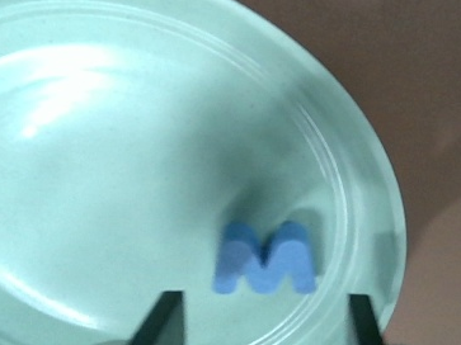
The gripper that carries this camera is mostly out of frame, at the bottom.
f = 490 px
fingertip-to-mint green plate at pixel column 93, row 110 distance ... 9.2 centimetres
